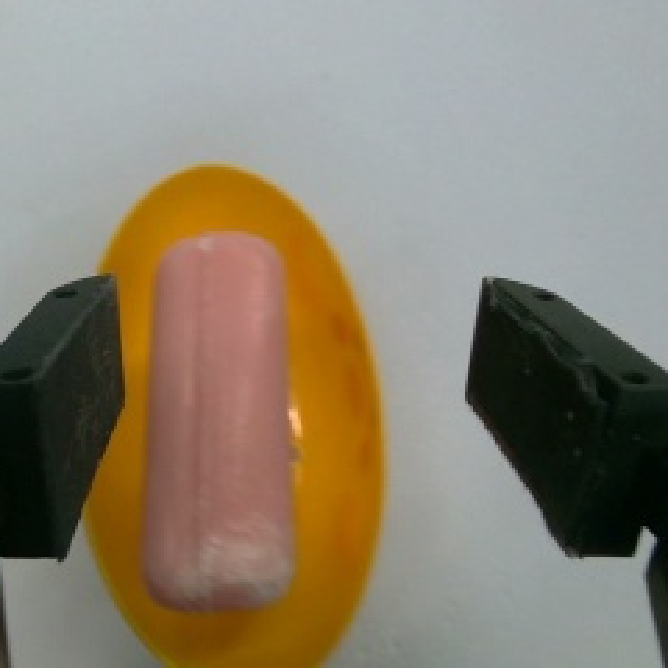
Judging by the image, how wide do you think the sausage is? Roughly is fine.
The physical width of the sausage comes out to 1 inch.
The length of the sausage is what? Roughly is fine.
The length of the sausage is about 3 inches.
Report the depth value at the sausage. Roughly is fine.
Along the camera's viewing axis, the sausage is 5 inches out.
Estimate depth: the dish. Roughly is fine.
Along the camera's viewing axis, the dish is 6 inches out.
